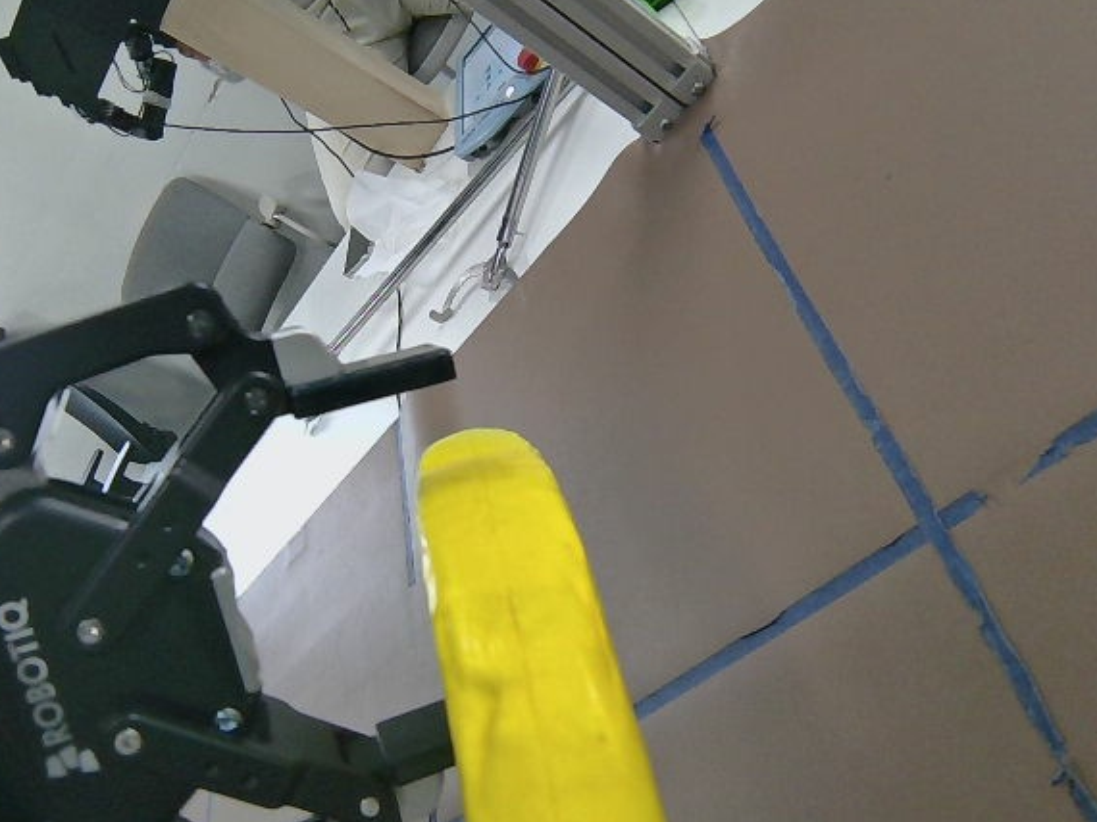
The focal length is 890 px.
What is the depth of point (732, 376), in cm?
52.0
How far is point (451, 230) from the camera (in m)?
1.14
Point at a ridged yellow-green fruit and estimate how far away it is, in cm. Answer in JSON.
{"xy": [564, 819], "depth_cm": 11.8}
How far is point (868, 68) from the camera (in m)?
0.51
